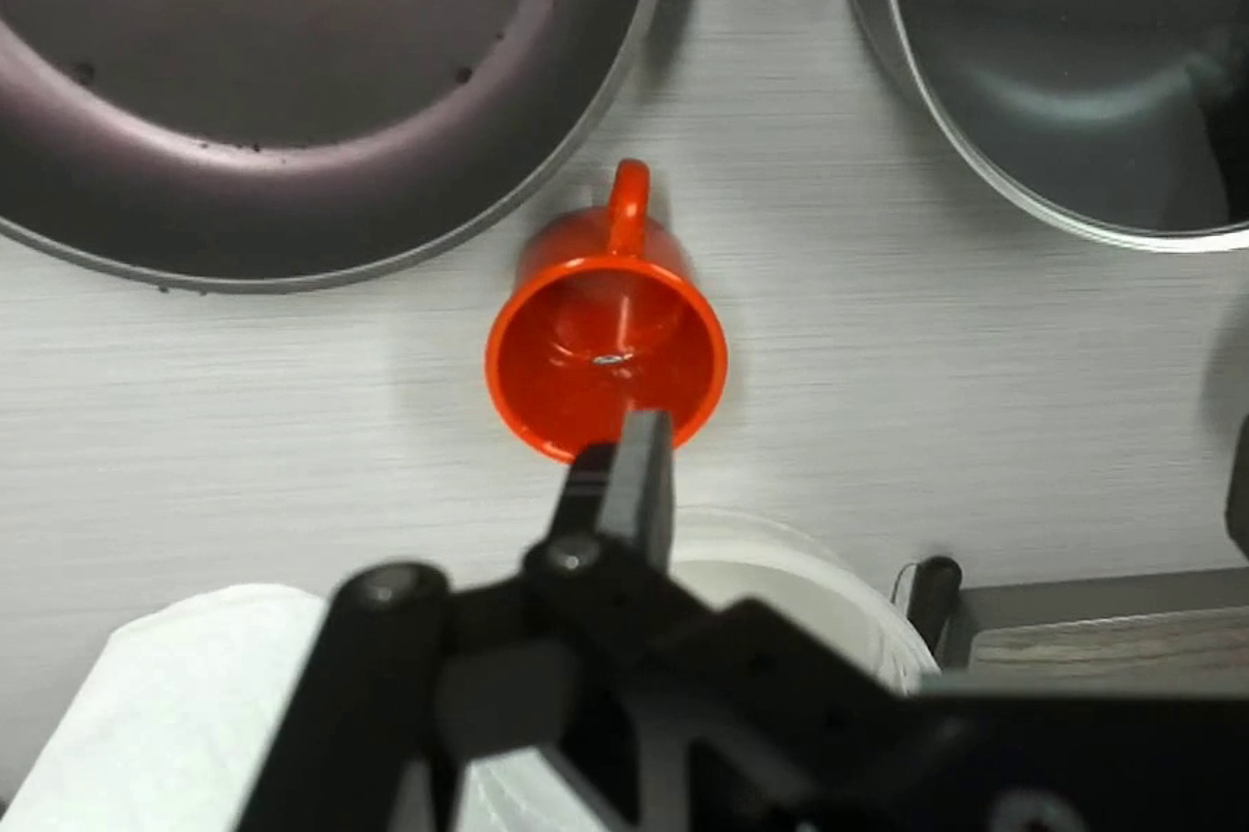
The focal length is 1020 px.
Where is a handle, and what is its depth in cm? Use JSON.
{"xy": [627, 208], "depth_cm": 38.2}
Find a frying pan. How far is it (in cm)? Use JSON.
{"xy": [243, 43], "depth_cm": 39.7}
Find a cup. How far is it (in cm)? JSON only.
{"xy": [609, 348], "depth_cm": 46.1}
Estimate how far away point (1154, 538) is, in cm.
55.9
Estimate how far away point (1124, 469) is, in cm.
53.7
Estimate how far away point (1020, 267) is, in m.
0.482
